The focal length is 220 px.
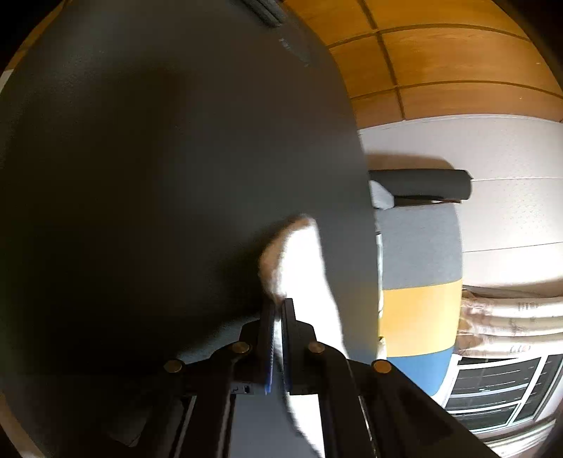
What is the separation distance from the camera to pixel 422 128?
35.55 inches

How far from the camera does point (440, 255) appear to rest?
0.78 m

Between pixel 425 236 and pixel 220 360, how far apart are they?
101.3 cm

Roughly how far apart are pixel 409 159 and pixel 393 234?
51.7 centimetres

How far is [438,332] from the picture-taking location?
789 millimetres

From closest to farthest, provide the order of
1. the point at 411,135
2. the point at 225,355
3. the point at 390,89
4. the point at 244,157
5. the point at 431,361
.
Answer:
the point at 225,355
the point at 244,157
the point at 390,89
the point at 431,361
the point at 411,135

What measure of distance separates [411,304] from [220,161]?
103.2 cm

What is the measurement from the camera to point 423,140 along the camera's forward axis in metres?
0.92

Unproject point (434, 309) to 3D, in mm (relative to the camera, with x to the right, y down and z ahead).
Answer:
(746, 303, 798)

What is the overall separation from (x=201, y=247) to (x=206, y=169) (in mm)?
43

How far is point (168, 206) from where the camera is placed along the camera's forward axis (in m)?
0.09

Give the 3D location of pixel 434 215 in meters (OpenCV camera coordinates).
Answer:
(0.717, -0.137, 0.787)

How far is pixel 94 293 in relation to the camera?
62 millimetres

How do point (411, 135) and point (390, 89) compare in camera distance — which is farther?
point (411, 135)

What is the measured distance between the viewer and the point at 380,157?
109.2 centimetres

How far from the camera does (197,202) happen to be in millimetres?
105

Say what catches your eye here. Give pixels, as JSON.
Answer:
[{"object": "cuff", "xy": [299, 260]}]

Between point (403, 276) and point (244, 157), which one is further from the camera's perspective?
point (403, 276)
